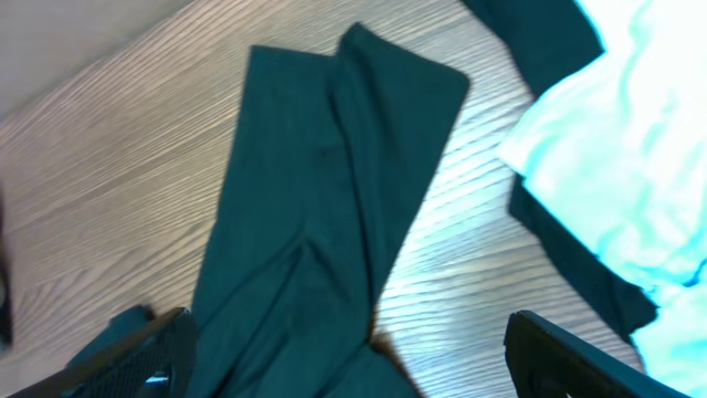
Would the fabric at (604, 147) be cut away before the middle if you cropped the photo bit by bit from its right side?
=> Yes
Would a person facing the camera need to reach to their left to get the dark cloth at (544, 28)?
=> Yes
